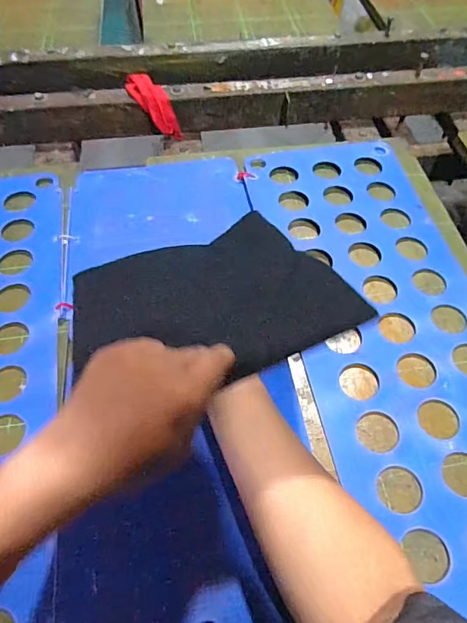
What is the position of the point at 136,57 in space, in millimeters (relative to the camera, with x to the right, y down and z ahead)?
(-156, -413, 750)

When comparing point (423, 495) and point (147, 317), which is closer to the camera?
point (423, 495)

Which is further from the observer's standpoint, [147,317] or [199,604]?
[147,317]

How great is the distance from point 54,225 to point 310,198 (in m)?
0.326

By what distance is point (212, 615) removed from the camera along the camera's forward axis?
1.053 feet

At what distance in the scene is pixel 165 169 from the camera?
2.034 feet

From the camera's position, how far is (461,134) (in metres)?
0.673

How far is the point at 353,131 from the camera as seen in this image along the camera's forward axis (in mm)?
718

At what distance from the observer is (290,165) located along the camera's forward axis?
0.624 m

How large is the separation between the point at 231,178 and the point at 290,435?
1.297 ft

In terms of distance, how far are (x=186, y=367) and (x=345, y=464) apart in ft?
0.736

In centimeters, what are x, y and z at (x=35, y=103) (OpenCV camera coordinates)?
(-27.8, -29.2, 65.4)

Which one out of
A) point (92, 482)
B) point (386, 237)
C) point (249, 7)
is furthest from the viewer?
point (249, 7)

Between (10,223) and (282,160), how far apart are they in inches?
14.51

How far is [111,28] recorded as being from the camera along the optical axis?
213.3cm

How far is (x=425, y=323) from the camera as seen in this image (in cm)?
47.1

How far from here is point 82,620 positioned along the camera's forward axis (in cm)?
33.1

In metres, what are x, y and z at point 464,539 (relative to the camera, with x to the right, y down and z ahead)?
(0.195, 0.192, 0.348)

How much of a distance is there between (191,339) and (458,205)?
0.500 metres

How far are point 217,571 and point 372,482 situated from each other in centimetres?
15.2

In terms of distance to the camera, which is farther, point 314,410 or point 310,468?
point 314,410

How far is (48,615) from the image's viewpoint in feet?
1.092

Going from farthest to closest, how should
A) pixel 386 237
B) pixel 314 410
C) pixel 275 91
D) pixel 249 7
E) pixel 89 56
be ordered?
1. pixel 249 7
2. pixel 89 56
3. pixel 275 91
4. pixel 386 237
5. pixel 314 410
